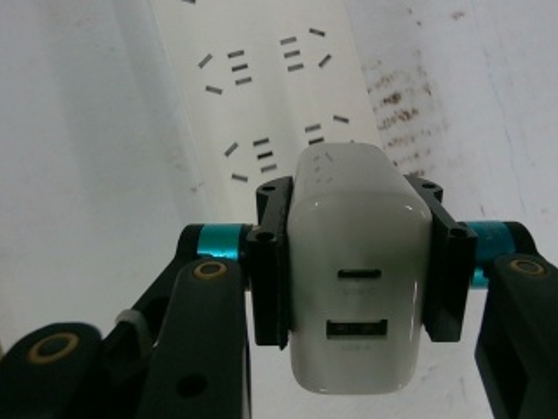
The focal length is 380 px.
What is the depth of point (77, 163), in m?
0.195
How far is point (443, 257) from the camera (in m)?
0.080
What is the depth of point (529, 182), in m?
0.221
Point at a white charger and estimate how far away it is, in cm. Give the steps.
Pixel: (358, 280)
Endpoints: (290, 268), (426, 268)
Span in the image = 426 - 290 = 136 px
Physical span ~ 3.0 cm
Depth = focal length * physical span / span in the image = 380 * 3.0 / 136 = 8.4 cm
